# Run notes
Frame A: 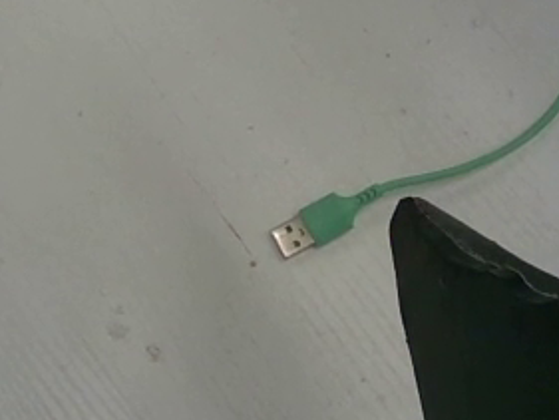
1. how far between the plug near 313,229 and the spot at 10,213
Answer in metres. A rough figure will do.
about 0.12 m
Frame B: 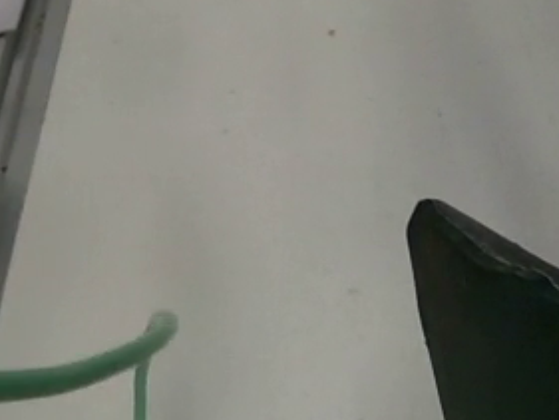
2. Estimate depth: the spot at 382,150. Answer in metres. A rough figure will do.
about 0.46 m
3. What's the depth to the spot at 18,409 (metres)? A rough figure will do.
about 0.41 m
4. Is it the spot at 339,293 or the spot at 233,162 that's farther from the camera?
the spot at 233,162
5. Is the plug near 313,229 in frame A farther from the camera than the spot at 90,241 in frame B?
no
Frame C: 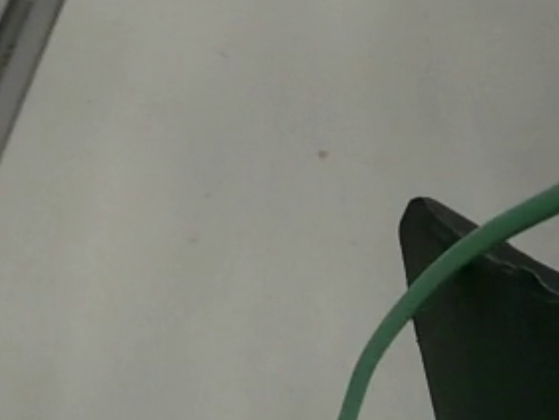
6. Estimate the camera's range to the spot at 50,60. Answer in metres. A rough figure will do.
about 0.56 m
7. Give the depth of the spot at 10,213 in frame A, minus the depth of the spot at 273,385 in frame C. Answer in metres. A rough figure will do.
-0.11 m
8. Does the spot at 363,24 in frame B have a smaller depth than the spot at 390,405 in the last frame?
no
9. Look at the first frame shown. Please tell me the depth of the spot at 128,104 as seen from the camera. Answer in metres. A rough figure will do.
about 0.30 m
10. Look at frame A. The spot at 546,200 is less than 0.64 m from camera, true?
yes
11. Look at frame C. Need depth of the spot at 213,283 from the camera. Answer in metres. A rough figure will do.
about 0.44 m
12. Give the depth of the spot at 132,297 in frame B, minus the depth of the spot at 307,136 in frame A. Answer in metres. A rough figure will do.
0.14 m
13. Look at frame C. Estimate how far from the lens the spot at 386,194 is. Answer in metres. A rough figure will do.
about 0.48 m
